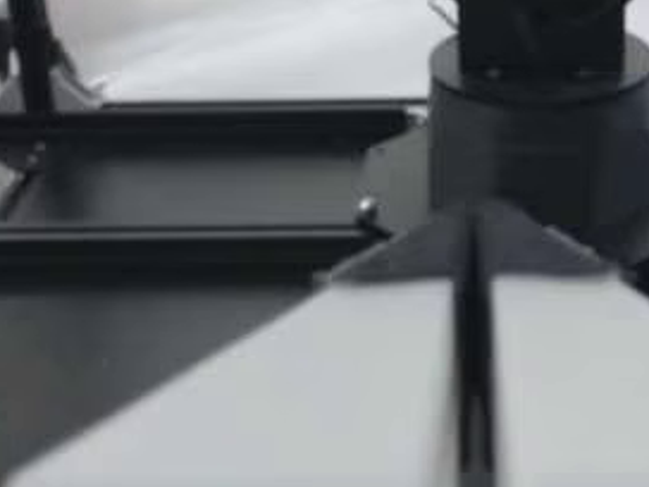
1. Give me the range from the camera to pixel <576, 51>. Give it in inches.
roughly 28.8 in
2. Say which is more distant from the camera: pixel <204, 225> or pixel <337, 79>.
pixel <337, 79>
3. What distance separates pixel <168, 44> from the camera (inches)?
roughly 46.5 in
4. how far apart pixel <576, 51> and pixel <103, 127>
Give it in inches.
roughly 15.0 in
